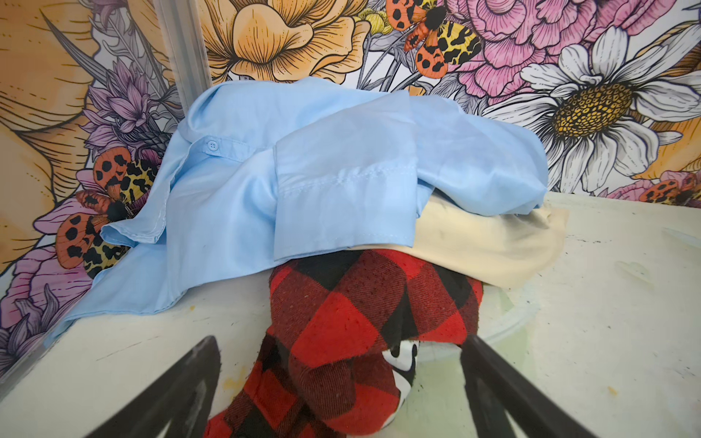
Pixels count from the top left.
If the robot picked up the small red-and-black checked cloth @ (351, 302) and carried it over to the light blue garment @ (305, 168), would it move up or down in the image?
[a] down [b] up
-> [b]
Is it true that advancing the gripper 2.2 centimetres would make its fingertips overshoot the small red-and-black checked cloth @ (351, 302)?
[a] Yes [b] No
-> [b]
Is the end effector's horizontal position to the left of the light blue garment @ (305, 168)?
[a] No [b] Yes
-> [a]
